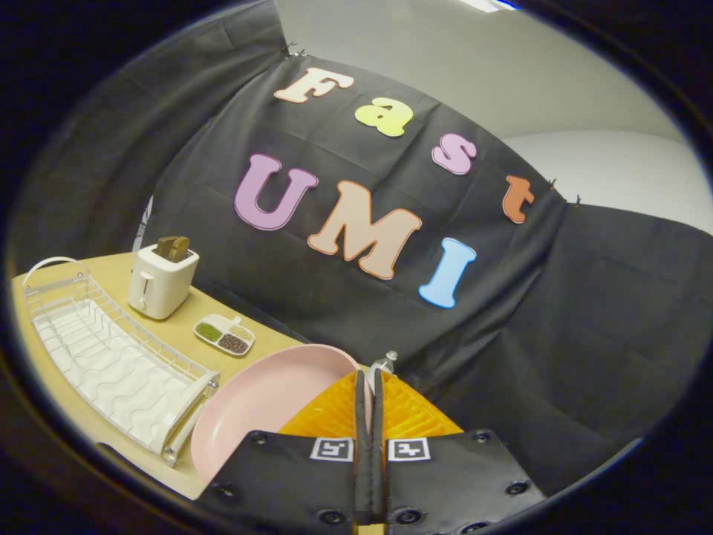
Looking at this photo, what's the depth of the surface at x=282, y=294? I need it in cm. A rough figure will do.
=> 90
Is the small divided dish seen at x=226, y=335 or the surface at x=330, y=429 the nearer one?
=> surface at x=330, y=429
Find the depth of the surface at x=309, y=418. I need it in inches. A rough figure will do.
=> 4
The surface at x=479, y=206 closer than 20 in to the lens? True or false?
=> false
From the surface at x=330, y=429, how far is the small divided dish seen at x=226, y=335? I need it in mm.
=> 645
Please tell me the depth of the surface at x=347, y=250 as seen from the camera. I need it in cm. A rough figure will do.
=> 91
